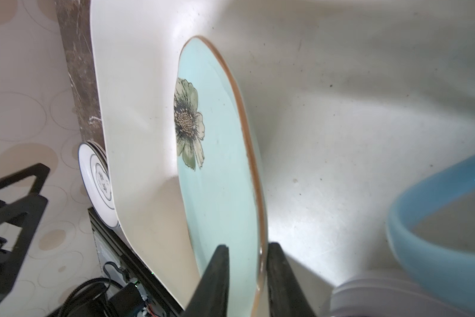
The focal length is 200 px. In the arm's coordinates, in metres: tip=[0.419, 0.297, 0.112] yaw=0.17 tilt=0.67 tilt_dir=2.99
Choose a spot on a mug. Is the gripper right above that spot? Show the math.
Mug: at (456, 176)
Spot straight below the gripper: (311, 180)
Gap right in the picture ~ 0.082 m
Gap up in the picture ~ 0.026 m
Picture right, in the arm's axes = (cos(yaw), sin(yaw)) = (cos(0.17), sin(0.17)) = (0.986, 0.169)
Picture up, in the arm's axes = (-sin(yaw), cos(yaw)) = (-0.169, 0.986)
Move = gap right * picture right + gap up * picture up = 0.082 * (0.986, 0.169) + 0.026 * (-0.169, 0.986) = (0.076, 0.039) m
Target = tip + move = (0.419, 0.297) + (0.076, 0.039) = (0.495, 0.336) m
Length of the move = sqrt(0.076**2 + 0.039**2) = 0.085 m
Lined up (within 0.02 m)? 0.085 >= 0.02, so no
